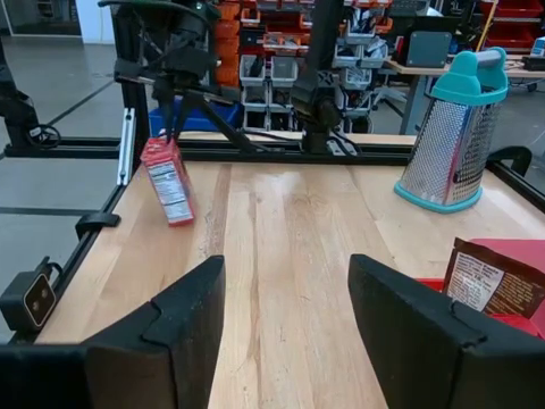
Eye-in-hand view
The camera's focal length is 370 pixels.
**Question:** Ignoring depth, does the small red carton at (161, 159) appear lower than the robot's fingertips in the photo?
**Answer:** no

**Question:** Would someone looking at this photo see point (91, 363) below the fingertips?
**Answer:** yes

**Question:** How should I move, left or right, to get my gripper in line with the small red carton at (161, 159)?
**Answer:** left

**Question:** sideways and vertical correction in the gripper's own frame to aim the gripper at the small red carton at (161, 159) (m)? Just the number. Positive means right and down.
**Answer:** [-0.13, 0.06]

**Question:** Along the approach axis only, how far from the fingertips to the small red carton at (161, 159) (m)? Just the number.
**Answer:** 0.39

